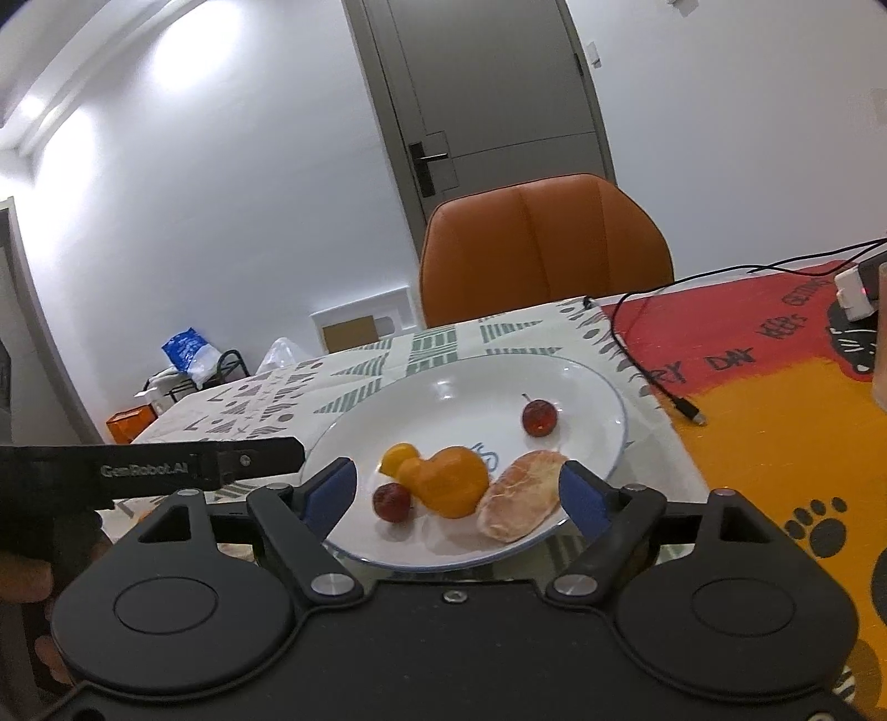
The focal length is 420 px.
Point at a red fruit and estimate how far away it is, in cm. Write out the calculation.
Pixel: (392, 502)
Opposite edges: (372, 502), (411, 502)
Apparent size = 411 - 372 = 39 px
Actual size ≈ 2.2 cm
Depth = focal length * actual size / apparent size = 420 * 2.2 / 39 = 23.7 cm
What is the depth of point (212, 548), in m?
0.060
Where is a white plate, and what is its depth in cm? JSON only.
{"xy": [469, 401], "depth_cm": 32.4}
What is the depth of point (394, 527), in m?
0.230
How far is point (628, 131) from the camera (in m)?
1.222
